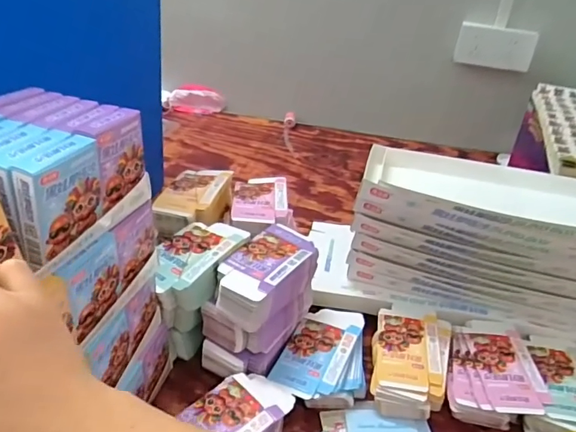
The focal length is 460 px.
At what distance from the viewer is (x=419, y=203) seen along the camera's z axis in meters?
0.613

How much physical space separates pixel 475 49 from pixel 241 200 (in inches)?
29.82

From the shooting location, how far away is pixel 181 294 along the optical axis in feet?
1.887

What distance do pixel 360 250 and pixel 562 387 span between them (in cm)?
31.0

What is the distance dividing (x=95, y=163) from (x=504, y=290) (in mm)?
560

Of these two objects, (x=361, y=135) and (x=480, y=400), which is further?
(x=361, y=135)

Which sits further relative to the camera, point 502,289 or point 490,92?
point 490,92

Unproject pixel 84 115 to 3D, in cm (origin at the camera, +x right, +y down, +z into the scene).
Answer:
(-18.0, -8.9, 41.1)

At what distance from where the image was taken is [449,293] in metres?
0.685

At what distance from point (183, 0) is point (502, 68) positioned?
0.845 m

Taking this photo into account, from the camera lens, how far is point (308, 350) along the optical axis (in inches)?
24.47

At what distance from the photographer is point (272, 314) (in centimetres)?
58.8

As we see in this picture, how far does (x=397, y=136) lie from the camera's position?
51.57 inches

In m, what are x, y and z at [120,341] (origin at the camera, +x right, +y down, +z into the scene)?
(-0.174, 0.130, 0.481)

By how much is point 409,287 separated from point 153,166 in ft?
1.859

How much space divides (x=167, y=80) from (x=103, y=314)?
1067 mm

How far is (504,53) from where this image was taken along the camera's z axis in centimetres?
108.4

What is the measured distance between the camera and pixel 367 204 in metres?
0.654

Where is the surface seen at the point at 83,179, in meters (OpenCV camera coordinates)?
(-0.161, -0.029, 0.366)

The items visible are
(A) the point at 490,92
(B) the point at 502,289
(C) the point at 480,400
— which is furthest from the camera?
(A) the point at 490,92

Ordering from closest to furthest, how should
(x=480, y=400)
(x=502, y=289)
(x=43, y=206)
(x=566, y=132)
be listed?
(x=43, y=206) → (x=480, y=400) → (x=502, y=289) → (x=566, y=132)

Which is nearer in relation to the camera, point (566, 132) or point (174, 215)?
point (174, 215)

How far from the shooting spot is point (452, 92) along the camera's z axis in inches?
47.32
